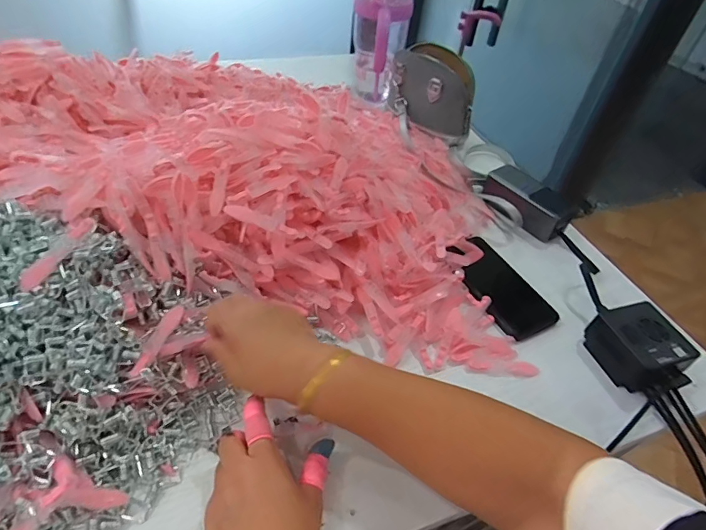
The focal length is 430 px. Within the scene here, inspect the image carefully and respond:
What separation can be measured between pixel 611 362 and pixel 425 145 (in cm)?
42.6

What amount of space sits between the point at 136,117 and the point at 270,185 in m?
0.303

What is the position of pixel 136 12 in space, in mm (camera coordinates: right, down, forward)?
(-511, -595, 1004)

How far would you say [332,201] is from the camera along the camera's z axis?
0.470 meters

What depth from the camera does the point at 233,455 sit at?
331 millimetres

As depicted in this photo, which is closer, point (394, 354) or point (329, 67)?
point (394, 354)

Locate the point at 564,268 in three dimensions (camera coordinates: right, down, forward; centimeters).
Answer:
(30.0, 0.5, 60.4)

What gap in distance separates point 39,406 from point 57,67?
1.682 ft

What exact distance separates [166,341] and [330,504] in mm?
206

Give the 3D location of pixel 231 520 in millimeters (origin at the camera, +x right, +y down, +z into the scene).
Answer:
(-86, 181, 302)

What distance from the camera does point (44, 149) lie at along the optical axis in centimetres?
49.8

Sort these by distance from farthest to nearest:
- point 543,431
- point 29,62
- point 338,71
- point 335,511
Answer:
point 338,71 > point 29,62 > point 335,511 > point 543,431

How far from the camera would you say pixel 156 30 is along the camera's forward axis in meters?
1.035

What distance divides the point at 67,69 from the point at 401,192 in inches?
20.67

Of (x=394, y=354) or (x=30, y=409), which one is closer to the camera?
(x=30, y=409)

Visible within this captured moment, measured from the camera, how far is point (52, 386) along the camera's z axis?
1.145 feet

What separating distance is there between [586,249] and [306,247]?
41.4cm

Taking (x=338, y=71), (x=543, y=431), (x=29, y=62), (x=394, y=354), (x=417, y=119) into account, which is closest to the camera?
(x=543, y=431)

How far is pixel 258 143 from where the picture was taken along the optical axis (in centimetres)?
48.4

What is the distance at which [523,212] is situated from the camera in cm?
63.3

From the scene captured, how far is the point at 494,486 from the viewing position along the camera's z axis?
29.2cm

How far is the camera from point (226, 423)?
39.6cm

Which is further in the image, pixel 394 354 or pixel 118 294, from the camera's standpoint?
pixel 394 354
